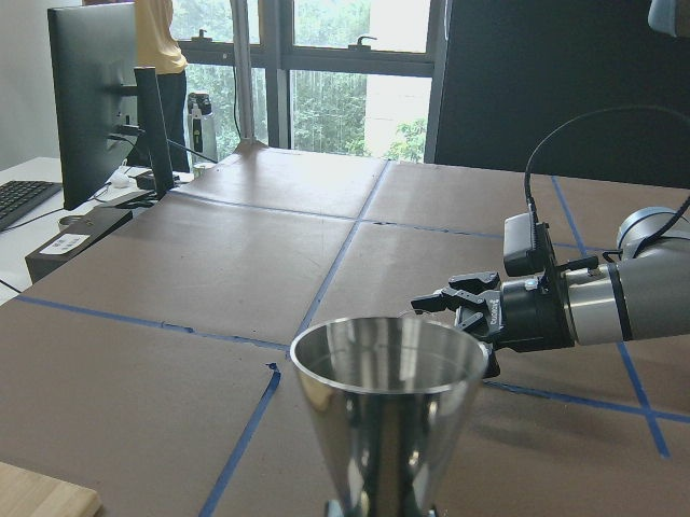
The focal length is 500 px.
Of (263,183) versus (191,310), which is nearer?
(191,310)

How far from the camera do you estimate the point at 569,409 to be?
0.531 m

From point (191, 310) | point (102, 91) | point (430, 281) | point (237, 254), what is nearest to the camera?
point (191, 310)

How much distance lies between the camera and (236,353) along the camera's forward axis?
0.598 metres

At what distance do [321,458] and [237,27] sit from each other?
42.81 inches

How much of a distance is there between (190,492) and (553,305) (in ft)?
1.197

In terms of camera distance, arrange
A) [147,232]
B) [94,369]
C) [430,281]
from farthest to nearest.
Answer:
[147,232] → [430,281] → [94,369]

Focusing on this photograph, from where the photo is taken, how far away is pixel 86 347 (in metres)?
0.598

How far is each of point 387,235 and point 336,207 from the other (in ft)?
0.499

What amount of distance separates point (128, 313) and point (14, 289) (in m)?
0.357

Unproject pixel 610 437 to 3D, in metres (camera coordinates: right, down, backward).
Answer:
(0.264, 0.176, -0.499)

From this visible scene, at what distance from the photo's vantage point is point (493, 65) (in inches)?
62.81

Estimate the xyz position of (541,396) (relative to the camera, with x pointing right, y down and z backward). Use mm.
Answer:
(214, 148, -547)

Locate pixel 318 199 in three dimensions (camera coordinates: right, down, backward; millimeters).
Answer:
(-56, -127, -1037)

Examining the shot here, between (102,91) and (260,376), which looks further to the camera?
(102,91)

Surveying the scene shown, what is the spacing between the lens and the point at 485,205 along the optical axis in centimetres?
104.1

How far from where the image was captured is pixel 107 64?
3.080 feet

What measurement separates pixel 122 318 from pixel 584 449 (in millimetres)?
559

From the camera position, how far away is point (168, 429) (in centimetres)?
49.2

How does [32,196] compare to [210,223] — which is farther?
[32,196]

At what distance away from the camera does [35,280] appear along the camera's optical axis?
2.854 feet

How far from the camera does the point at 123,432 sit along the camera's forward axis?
48.7 centimetres

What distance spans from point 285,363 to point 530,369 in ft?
0.943
